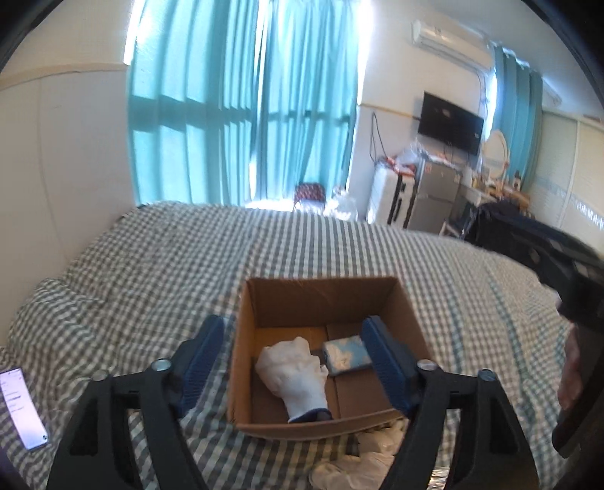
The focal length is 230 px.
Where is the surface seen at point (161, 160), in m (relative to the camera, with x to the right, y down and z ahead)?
(-0.572, -0.422, 0.822)

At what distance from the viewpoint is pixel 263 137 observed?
1.953m

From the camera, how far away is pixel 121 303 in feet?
1.119

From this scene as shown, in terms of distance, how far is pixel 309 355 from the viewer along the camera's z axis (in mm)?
281

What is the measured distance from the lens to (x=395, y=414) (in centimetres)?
17.5

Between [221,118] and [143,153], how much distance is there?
63.9 cm

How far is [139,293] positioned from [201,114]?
3.327 feet

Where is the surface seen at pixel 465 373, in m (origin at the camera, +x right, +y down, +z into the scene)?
(0.281, 0.189, 0.266)

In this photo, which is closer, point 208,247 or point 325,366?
point 325,366

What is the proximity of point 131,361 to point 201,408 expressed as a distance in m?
0.142

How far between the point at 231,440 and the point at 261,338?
16.2cm

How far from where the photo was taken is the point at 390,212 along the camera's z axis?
1.747 meters

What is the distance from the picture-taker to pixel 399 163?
1.704m

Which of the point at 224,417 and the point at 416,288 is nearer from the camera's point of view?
the point at 224,417

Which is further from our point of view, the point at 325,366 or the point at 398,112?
the point at 398,112

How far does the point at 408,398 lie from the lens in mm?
65

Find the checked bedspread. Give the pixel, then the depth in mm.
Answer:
(151, 264), 430 mm

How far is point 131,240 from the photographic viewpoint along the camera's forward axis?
1.559ft
